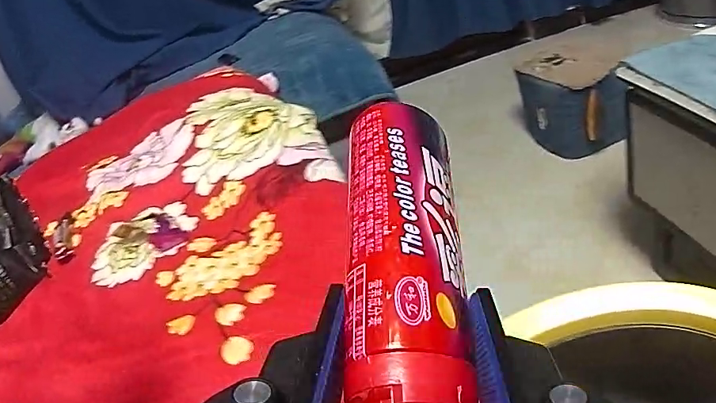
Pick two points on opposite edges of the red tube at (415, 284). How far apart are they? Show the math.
Actual span ≈ 2.7 cm
Edge pixels: (345, 290), (463, 281)
Span in the image = √((463 − 345)² + (290 − 281)²) = 118 px
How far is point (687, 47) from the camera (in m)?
0.731
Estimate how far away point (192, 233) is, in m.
0.360
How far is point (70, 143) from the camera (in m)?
0.670
